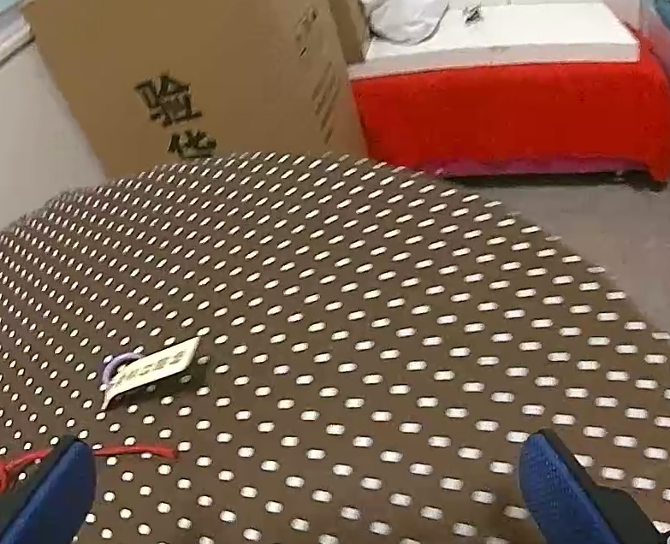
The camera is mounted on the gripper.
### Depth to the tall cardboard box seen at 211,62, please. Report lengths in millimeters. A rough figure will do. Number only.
786

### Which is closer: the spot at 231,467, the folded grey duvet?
Folded grey duvet not visible.

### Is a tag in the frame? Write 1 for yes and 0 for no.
1

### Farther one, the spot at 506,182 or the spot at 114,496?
spot at 506,182

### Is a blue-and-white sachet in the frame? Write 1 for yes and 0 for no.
0

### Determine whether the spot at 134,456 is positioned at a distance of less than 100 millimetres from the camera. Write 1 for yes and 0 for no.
0

